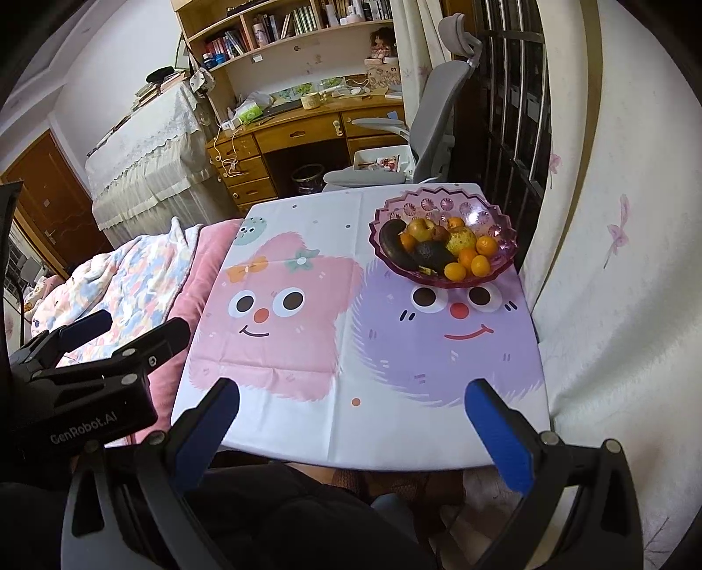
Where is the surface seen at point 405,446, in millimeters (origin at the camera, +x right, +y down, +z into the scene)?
(74, 200, 330)

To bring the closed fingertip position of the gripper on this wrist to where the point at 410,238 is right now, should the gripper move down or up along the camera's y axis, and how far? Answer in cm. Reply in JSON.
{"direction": "up", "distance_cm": 14.8}

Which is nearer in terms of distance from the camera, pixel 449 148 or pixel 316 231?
pixel 316 231

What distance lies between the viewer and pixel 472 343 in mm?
394

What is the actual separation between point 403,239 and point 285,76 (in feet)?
5.600

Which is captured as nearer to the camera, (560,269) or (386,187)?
(560,269)

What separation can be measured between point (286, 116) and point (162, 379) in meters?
1.337

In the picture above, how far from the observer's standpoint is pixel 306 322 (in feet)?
1.568

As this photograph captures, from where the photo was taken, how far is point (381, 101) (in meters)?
1.038

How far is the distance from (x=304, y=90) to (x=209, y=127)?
0.668m

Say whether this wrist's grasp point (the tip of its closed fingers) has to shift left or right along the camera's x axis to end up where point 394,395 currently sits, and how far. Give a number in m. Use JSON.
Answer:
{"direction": "right", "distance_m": 0.061}

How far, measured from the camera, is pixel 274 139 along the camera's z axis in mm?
1214

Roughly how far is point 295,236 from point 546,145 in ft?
2.114

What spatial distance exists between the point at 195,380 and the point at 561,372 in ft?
2.051

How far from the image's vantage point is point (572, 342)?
0.257 meters

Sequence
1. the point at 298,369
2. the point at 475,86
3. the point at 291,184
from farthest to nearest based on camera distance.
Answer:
the point at 291,184 → the point at 475,86 → the point at 298,369

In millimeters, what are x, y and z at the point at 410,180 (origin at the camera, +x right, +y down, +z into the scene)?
(187, -388, 783)

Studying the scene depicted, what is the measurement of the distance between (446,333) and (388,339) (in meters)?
0.095

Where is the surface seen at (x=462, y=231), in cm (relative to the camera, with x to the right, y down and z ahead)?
(20.0, -12.8, 44.6)

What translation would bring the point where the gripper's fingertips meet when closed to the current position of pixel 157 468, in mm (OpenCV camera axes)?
(-60, 14, -76)

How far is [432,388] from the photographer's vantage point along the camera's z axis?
14.51 inches

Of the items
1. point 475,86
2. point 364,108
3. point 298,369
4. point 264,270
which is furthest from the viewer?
point 364,108

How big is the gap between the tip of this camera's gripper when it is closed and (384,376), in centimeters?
28.0

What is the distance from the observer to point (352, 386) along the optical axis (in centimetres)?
39.6

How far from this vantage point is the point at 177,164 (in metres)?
1.214

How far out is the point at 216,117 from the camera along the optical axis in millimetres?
1287

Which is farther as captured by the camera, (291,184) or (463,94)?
(291,184)
